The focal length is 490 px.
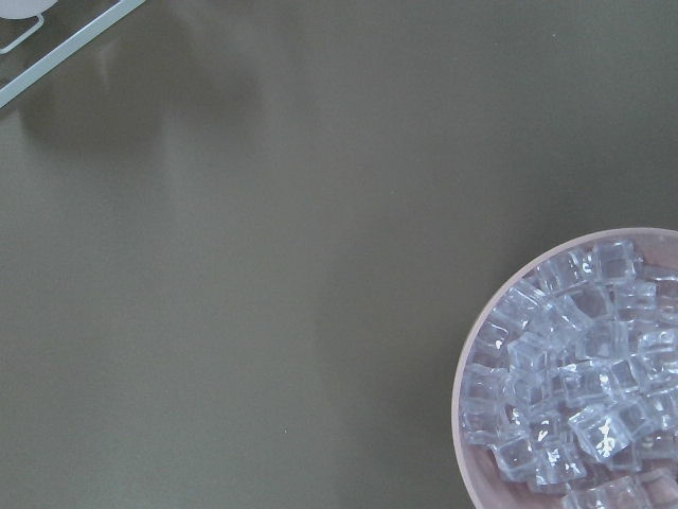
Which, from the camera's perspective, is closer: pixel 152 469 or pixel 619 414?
pixel 619 414

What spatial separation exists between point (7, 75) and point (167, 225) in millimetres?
176

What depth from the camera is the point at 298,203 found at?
1.213 ft

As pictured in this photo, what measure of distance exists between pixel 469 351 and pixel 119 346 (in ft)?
0.85

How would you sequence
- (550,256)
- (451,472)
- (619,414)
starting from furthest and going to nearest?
(451,472), (619,414), (550,256)

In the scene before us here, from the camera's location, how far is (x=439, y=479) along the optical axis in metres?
0.35

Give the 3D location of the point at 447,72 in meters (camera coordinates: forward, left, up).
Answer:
(0.368, -0.081, 0.138)

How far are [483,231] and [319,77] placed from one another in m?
0.17

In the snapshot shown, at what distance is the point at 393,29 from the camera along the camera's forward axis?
0.37 meters

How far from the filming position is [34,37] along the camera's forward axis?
384mm

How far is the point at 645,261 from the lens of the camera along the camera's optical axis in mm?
296

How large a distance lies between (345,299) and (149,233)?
0.16 meters

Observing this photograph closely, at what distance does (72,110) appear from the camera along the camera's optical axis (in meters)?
0.38

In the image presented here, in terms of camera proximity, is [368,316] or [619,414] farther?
[368,316]

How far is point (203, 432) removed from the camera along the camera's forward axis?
366 mm

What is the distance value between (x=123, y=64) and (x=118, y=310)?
190 millimetres

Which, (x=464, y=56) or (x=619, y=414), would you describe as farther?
(x=464, y=56)

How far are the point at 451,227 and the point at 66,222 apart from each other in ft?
0.96

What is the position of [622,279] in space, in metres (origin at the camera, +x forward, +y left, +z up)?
(0.288, -0.166, -0.013)

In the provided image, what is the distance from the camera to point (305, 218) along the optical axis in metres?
0.37

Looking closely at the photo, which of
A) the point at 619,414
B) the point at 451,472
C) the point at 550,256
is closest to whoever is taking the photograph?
the point at 550,256

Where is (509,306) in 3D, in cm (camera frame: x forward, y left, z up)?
(28.9, -9.9, -2.9)

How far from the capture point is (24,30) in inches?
15.04
